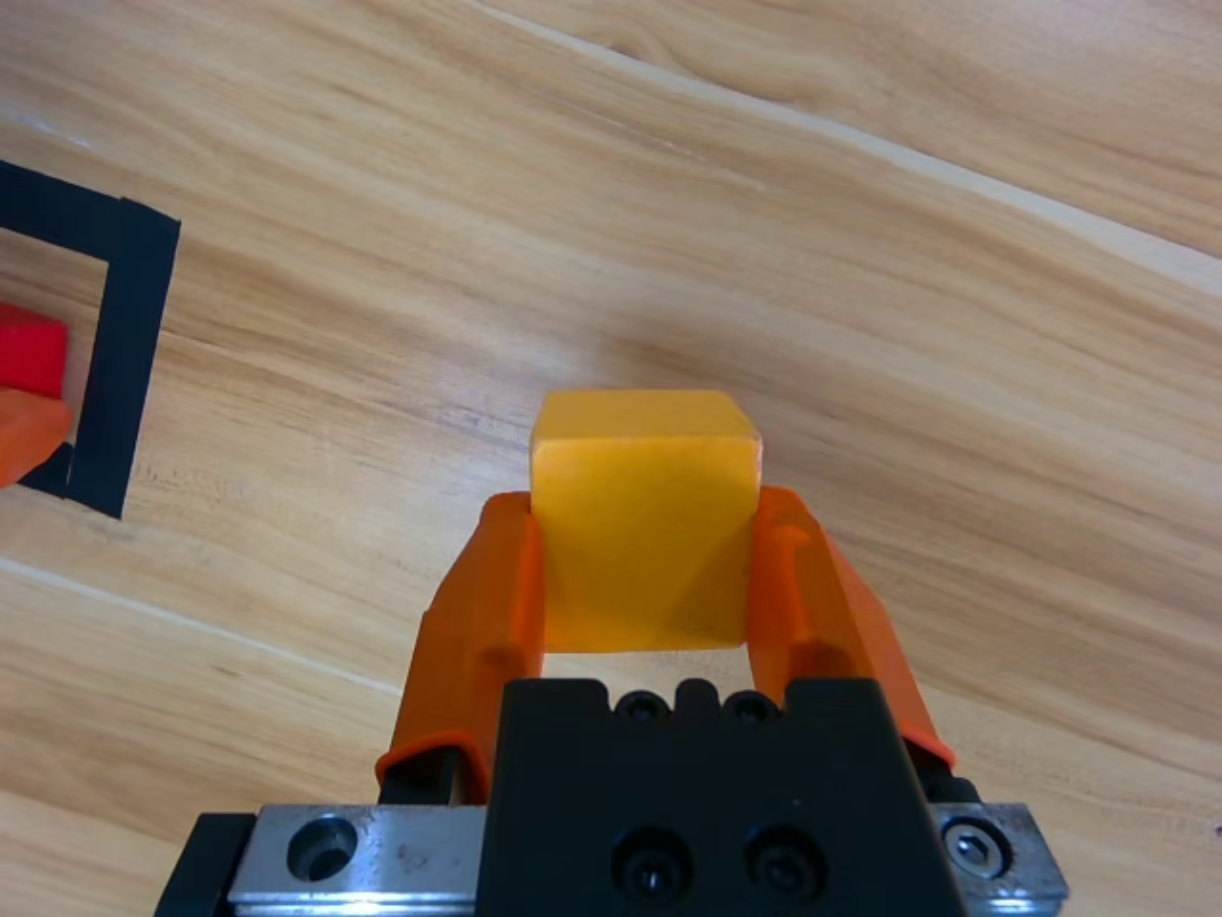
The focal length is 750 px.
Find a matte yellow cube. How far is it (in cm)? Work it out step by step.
Position in the image: (642, 476)
Edge pixels: (539, 520), (751, 520)
Size in the image = 751 - 539 = 212 px
Actual size ≈ 3.8 cm
Depth = focal length · actual size / size in the image = 750 · 3.8 / 212 = 13.4 cm
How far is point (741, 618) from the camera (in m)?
0.14
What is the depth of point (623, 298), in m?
0.23
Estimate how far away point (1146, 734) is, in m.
0.26
